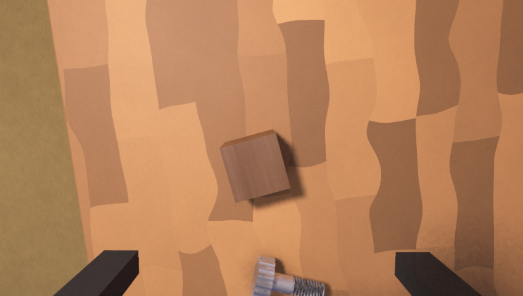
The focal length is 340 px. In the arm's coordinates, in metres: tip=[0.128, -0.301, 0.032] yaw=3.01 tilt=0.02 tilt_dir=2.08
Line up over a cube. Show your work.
Cube: at (255, 166)
Going straight down, the gripper lands at: (261, 189)
Offset right in the image ~ -0.005 m
Offset up in the image ~ 0.018 m
Image right, in the arm's axes = (cos(yaw), sin(yaw)) = (cos(3.01), sin(3.01)) = (-0.991, 0.131)
Image up, in the arm's axes = (-sin(yaw), cos(yaw)) = (-0.131, -0.991)
Move = offset right * image right + offset up * image up = -0.005 * (-0.991, 0.131) + 0.018 * (-0.131, -0.991) = (0.003, -0.018) m
Goal = tip + move = (0.128, -0.301) + (0.003, -0.018) = (0.131, -0.319) m
Distance to move = sqrt(0.003**2 + (-0.018)**2) = 0.018 m
Lined up already (within 0.02 m)? 0.018 < 0.02, so yes
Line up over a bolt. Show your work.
Bolt: at (280, 282)
Going straight down, the gripper lands at: (261, 189)
Offset right in the image ~ 0.017 m
Offset up in the image ~ -0.084 m
Image right, in the arm's axes = (cos(yaw), sin(yaw)) = (cos(3.01), sin(3.01)) = (-0.991, 0.131)
Image up, in the arm's axes = (-sin(yaw), cos(yaw)) = (-0.131, -0.991)
Move = offset right * image right + offset up * image up = 0.017 * (-0.991, 0.131) + (-0.084) * (-0.131, -0.991) = (-0.006, 0.085) m
Goal = tip + move = (0.128, -0.301) + (-0.006, 0.085) = (0.122, -0.216) m
Distance to move = sqrt((-0.006)**2 + 0.085**2) = 0.085 m
Lined up already (within 0.02 m)? 0.085 >= 0.02, so no
